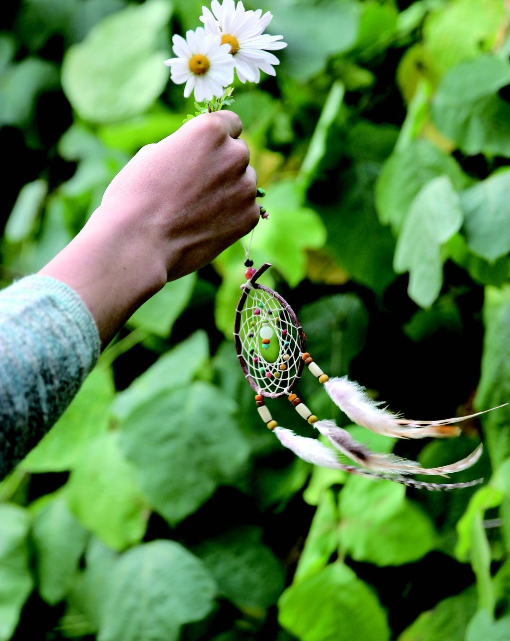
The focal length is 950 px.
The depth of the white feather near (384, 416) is 48 cm.
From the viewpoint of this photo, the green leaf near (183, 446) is 85 cm away.
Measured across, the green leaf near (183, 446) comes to 11 cm.
